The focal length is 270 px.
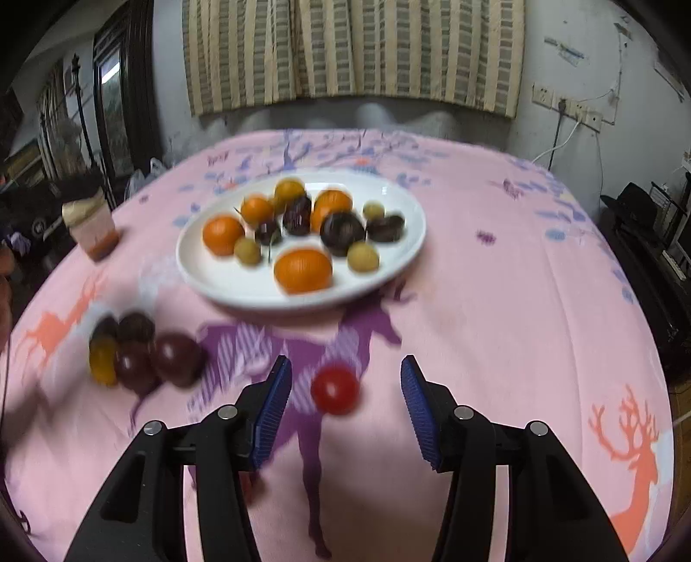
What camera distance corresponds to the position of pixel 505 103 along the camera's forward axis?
582mm

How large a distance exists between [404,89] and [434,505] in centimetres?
103.0

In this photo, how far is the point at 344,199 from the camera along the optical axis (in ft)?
0.90

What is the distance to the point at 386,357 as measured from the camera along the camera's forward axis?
0.578 ft

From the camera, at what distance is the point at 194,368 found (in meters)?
0.16

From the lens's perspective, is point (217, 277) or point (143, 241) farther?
point (143, 241)

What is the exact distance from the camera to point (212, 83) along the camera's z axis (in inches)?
30.31

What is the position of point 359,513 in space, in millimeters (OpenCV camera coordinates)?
(7, 118, 108)

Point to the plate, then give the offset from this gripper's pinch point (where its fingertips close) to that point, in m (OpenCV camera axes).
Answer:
(389, 267), offset (0.029, -0.056, 0.059)

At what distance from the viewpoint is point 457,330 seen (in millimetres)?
187

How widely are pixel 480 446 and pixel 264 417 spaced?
0.07 m

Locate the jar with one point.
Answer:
(91, 224)

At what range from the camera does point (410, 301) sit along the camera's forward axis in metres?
0.21

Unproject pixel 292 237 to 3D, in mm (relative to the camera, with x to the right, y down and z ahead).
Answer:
(-58, -59, 271)

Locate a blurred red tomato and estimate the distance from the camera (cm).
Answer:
(335, 389), 14.1 cm

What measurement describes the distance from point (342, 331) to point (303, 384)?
4.9cm

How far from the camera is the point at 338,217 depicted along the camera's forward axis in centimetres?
23.1

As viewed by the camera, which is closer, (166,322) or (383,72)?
(166,322)

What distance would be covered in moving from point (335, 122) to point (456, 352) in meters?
1.07

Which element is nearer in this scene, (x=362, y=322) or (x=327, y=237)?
(x=362, y=322)
